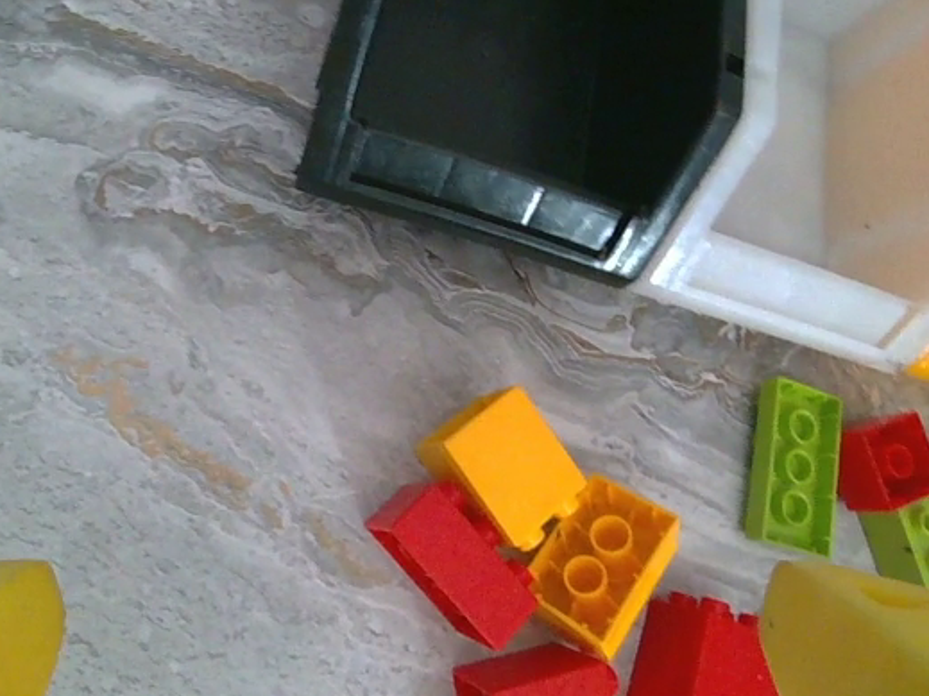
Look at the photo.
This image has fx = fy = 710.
Pushing it toward the image centre, which direction does the orange-yellow plastic lego brick seen at (604, 559) go: left or right? Format: JSON Answer: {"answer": "left"}
Suppose a robot must pull the green brick seen at (792, 501), not push it, so it lines up with the image centre. Which side of the green brick seen at (792, 501) should the gripper hold, right or left? Format: JSON Answer: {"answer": "left"}
To set a sponge in the opposite half of the image from the orange-yellow plastic lego brick seen at (604, 559), should the robot put it in the left or right half? Format: JSON Answer: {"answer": "left"}
If someone looks at a mirrored copy of this photo, which side, right or left, should they search for the green brick seen at (792, 501)? Format: JSON Answer: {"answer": "left"}
